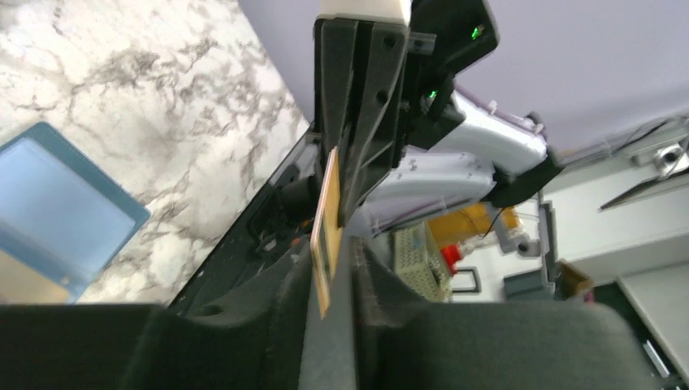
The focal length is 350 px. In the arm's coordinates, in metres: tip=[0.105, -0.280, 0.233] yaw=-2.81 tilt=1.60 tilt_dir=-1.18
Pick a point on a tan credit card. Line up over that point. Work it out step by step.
Tan credit card: pixel (326, 233)
Going straight down, the gripper lands at: (37, 346)
Gap right in the picture ≈ 0.014 m
Gap up in the picture ≈ 0.019 m
Picture right, in the arm's axes = (cos(yaw), sin(yaw)) = (cos(-2.81), sin(-2.81)) = (-0.946, -0.326)
Picture up, in the arm's axes = (-sin(yaw), cos(yaw)) = (0.326, -0.946)
Move = gap right × picture right + gap up × picture up = 0.014 × (-0.946, -0.326) + 0.019 × (0.326, -0.946) = (-0.007, -0.023) m
Target = tip + move = (0.105, -0.280) + (-0.007, -0.023) = (0.098, -0.303) m
Length of the move = √((-0.007)² + (-0.023)²) = 0.024 m
Lined up before moving (within 0.02 m)? 0.024 ≥ 0.02, so no
